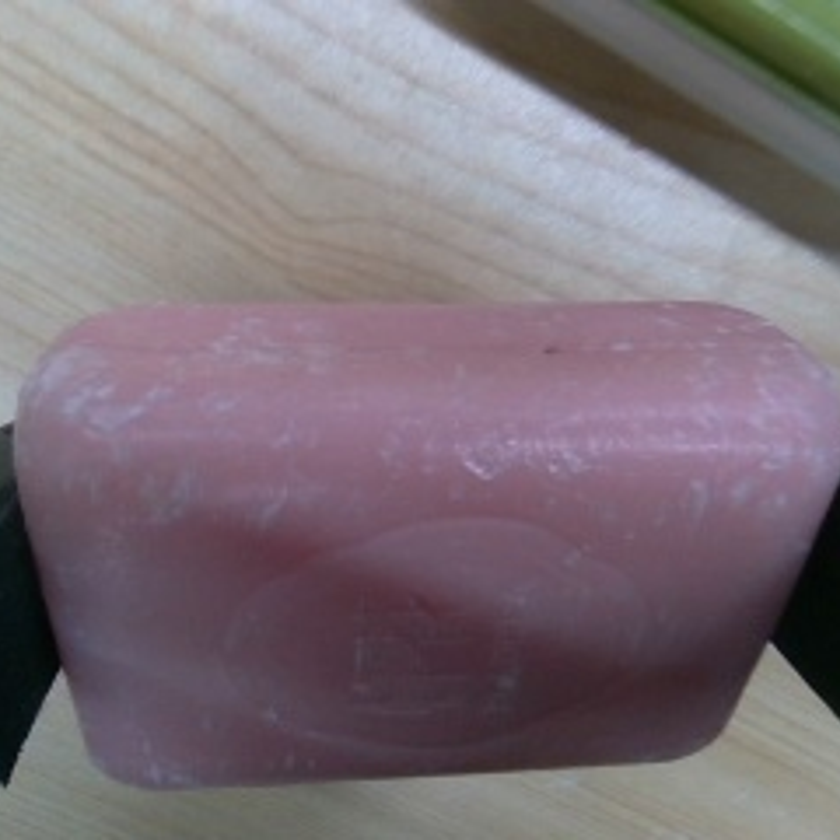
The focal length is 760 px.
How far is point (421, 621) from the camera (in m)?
0.07
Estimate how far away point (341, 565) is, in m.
0.07
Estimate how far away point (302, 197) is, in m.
0.13
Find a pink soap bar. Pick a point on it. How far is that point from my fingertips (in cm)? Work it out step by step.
Where the fingertips would meet: pixel (426, 463), depth: about 11.2 cm
Pink soap bar: pixel (421, 530), depth: about 6.4 cm
Forward = object depth - fingertip depth = 6.4 - 11.2 = -4.8 cm
Right of the fingertips: about -0.4 cm
Down from the fingertips: about 0.3 cm
Distance = sqrt(forward^2 + right^2 + down^2) = sqrt((-4.8)^2 + (-0.4)^2 + 0.3^2) = 4.8 cm
